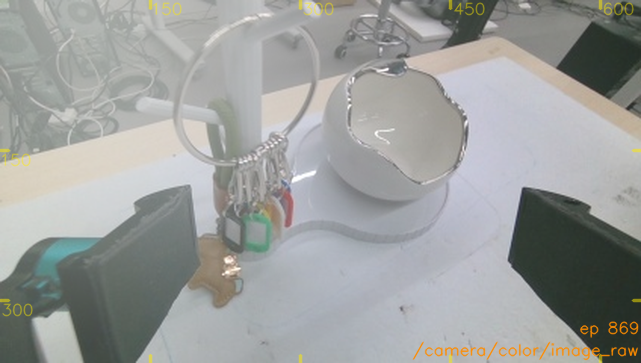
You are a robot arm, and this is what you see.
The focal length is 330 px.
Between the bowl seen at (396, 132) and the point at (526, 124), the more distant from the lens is the point at (526, 124).
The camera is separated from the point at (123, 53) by 148cm.
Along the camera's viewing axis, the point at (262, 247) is 26cm out.
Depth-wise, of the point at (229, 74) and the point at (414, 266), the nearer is the point at (229, 74).
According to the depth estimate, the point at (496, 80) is 54cm from the camera.
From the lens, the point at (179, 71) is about 147cm away.
